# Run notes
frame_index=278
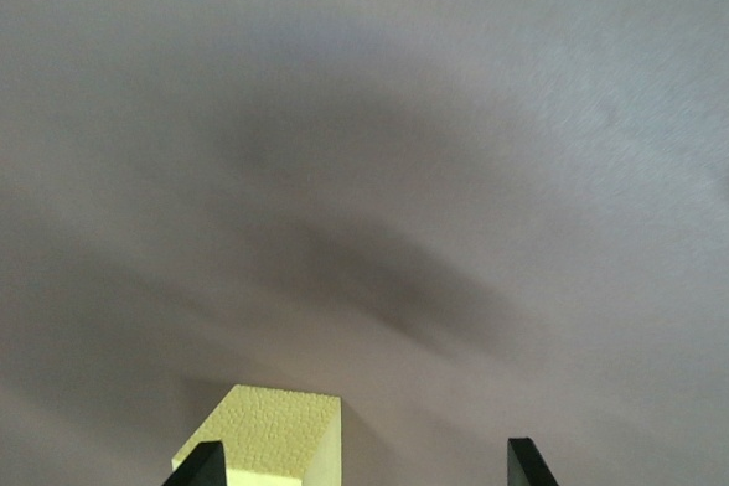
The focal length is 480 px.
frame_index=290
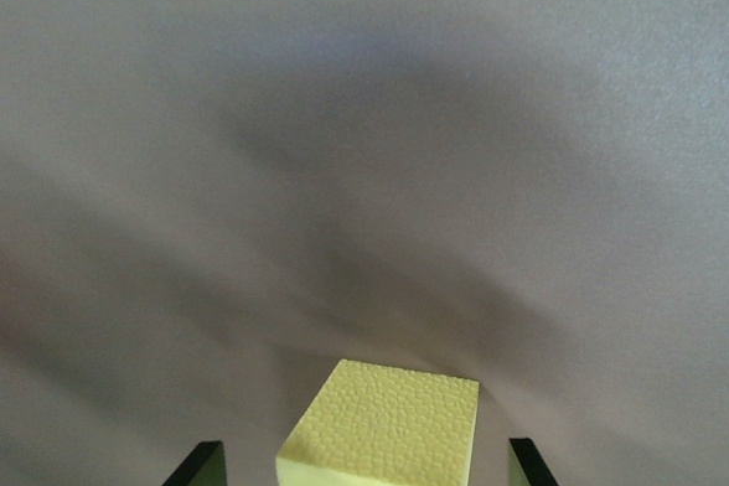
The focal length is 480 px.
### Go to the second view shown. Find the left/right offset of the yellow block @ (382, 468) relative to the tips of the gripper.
0.5 centimetres to the right or so.

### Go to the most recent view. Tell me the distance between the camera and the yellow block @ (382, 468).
Close to 14.9 centimetres.

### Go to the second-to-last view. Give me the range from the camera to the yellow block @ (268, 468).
The camera is 20.4 centimetres from the yellow block @ (268, 468).

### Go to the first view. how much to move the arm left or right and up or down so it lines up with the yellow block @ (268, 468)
Translate 4.5 centimetres to the left and 2.9 centimetres down.

